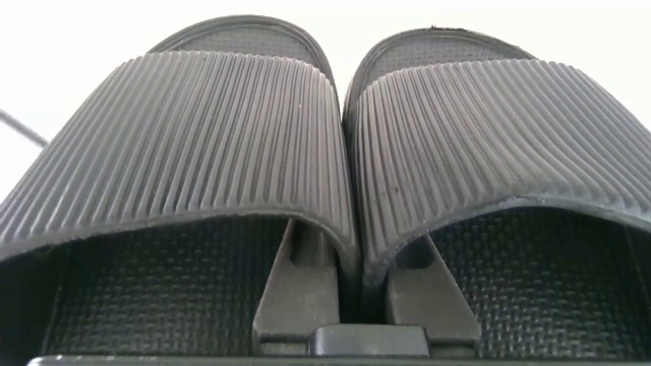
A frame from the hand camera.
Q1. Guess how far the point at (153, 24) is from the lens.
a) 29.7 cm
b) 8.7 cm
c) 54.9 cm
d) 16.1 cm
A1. a

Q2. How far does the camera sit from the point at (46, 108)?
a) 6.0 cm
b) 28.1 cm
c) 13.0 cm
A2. b

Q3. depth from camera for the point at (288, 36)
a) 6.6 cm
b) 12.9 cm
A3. b

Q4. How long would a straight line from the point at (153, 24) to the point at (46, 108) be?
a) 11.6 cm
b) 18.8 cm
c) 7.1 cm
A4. a

